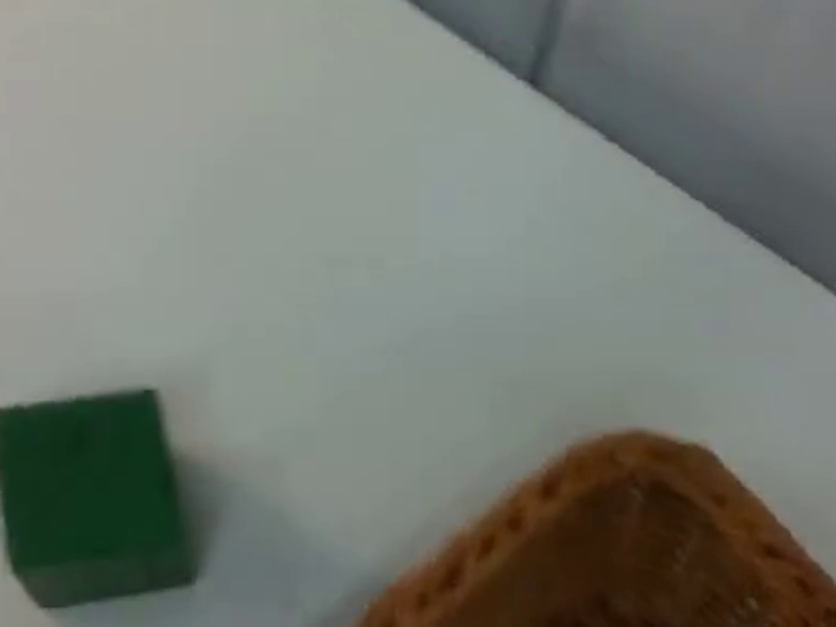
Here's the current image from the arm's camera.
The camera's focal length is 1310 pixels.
(1) would the green cube be more than 22 millimeters across
Answer yes or no.
Solution: yes
